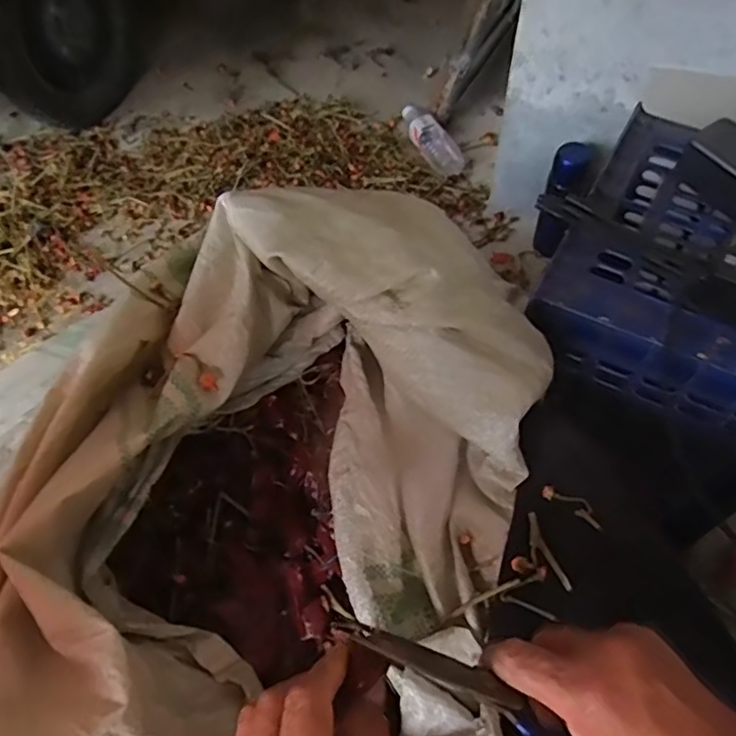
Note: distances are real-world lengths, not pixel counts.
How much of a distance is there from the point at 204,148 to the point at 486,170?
642 millimetres

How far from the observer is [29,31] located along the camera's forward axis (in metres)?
1.235

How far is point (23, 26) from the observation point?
1.221m

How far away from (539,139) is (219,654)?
3.131 ft

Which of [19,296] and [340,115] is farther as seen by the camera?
[340,115]

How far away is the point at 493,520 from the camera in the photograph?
1.558 ft

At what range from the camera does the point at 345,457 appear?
1.601ft

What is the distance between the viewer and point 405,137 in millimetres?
1367

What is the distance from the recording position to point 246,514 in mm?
554

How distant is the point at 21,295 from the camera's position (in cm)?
117.5

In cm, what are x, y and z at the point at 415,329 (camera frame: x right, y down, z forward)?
(3.5, -2.9, 44.3)

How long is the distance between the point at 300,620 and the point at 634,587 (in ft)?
0.869

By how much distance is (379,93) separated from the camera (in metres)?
1.461

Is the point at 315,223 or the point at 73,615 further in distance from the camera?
the point at 315,223

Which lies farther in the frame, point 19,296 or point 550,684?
point 19,296

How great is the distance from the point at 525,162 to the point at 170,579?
0.914 metres

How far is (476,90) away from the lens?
1430 mm

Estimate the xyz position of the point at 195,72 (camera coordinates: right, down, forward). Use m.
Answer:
(-0.445, -0.760, 1.545)

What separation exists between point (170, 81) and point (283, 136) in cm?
39.4

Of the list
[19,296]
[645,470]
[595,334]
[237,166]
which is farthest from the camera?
[237,166]

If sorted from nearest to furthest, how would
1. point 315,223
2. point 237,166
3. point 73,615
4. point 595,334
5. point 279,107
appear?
1. point 73,615
2. point 315,223
3. point 595,334
4. point 237,166
5. point 279,107

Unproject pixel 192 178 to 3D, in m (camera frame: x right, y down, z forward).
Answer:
(-0.388, -0.418, 1.323)

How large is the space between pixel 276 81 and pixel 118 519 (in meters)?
1.349
